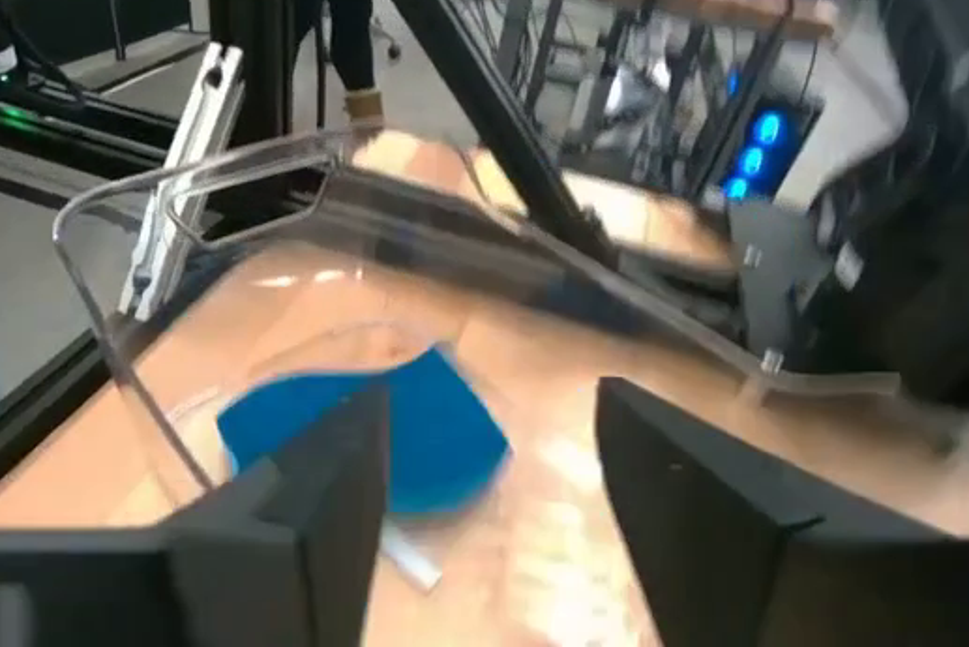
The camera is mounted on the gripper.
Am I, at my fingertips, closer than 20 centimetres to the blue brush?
Yes
